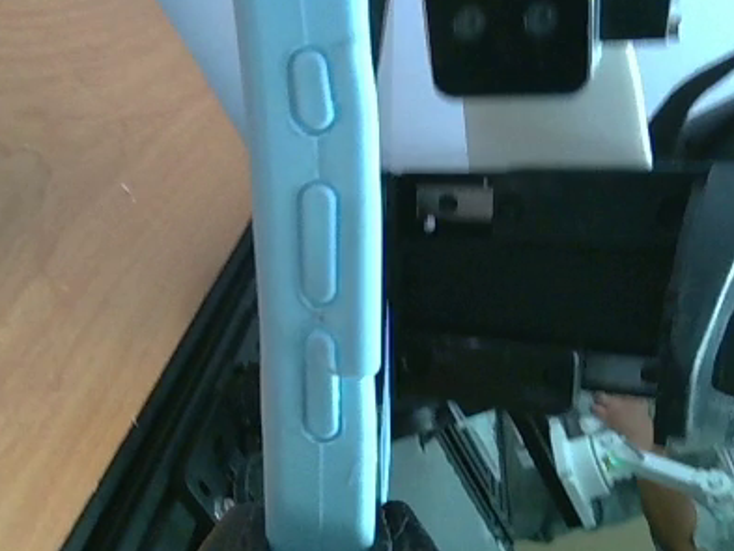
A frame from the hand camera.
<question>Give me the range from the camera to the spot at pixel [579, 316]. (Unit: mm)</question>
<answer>203 millimeters</answer>
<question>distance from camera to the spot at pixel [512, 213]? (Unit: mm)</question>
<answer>200 millimeters</answer>
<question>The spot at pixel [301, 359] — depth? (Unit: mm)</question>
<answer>70 millimeters</answer>
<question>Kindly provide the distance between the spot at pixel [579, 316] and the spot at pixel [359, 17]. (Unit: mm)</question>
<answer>156 millimeters</answer>
